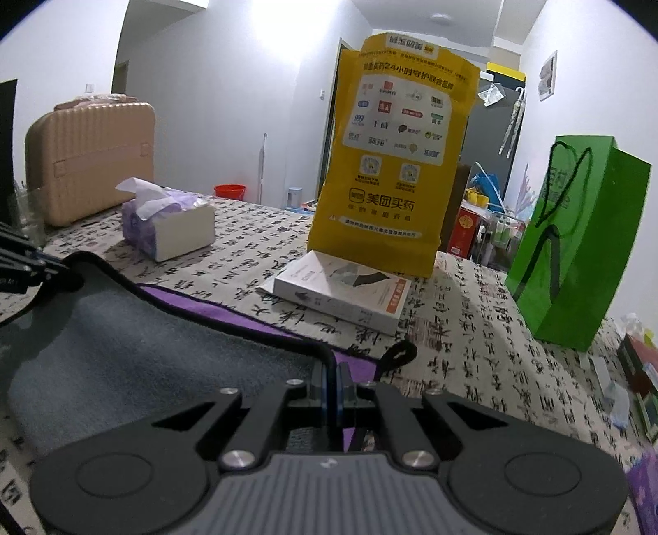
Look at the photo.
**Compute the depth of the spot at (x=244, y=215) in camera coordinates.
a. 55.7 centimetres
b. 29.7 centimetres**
a

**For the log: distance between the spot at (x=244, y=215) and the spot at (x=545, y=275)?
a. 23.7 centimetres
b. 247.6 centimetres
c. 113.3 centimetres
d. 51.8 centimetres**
d

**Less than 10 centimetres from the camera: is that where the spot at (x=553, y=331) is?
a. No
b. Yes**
a

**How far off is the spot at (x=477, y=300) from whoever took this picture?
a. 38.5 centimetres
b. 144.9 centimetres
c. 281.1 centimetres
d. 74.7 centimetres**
a

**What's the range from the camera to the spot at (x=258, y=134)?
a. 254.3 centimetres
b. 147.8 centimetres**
a

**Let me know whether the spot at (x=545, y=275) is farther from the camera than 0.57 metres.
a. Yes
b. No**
b

